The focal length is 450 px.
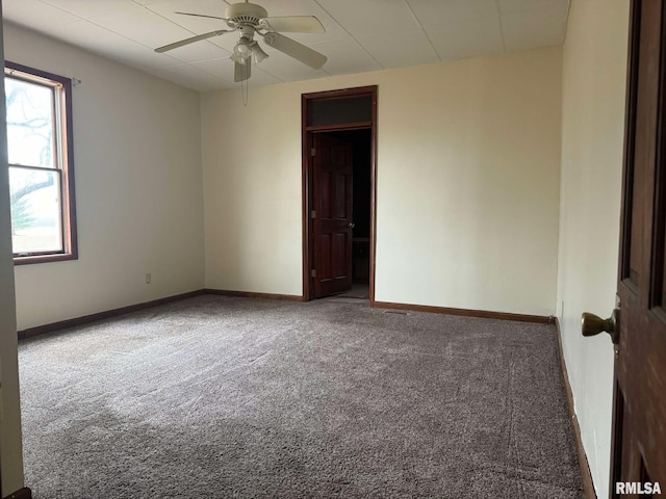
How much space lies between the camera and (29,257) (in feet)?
13.1

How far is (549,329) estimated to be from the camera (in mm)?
4266

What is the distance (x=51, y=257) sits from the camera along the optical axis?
415cm

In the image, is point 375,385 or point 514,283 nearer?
point 375,385

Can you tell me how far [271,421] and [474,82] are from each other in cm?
395

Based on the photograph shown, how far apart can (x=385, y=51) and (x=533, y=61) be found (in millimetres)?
1467

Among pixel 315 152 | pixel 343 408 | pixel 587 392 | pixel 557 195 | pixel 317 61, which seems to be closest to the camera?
pixel 587 392

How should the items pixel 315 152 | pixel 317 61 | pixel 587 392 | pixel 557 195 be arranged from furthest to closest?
pixel 315 152 → pixel 557 195 → pixel 317 61 → pixel 587 392

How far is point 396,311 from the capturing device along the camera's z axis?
5023 mm

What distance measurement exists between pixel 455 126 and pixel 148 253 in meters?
3.81

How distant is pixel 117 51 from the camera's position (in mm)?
4461

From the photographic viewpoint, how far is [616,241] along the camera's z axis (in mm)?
1346

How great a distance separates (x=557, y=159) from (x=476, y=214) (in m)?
0.93

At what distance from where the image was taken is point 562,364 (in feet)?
10.4

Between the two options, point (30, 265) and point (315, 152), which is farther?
point (315, 152)

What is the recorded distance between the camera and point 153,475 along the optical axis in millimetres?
1874

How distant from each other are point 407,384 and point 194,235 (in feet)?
13.4

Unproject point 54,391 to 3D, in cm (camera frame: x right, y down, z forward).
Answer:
(-173, 88, 277)

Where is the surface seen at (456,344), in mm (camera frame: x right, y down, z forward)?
(1042, 804, 3762)

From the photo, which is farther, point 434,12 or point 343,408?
point 434,12

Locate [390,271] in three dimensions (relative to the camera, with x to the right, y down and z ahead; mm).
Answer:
(671, 260, 5172)

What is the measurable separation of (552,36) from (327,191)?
3.01 meters

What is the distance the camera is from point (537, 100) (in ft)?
14.5
